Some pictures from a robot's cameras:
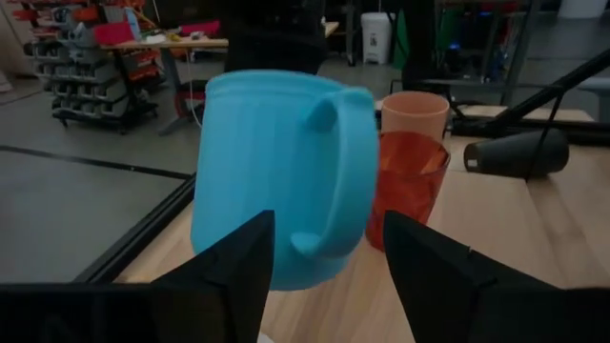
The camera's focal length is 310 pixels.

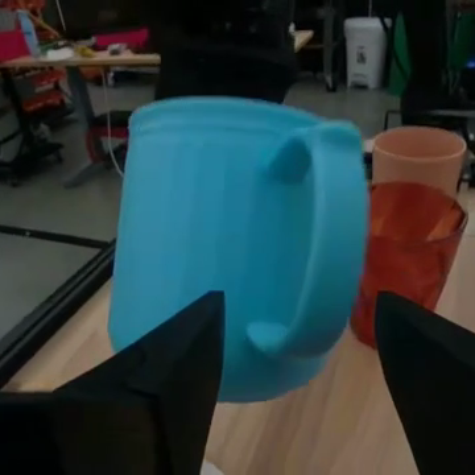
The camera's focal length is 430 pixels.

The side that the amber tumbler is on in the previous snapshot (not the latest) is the right.
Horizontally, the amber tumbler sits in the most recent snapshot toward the right.
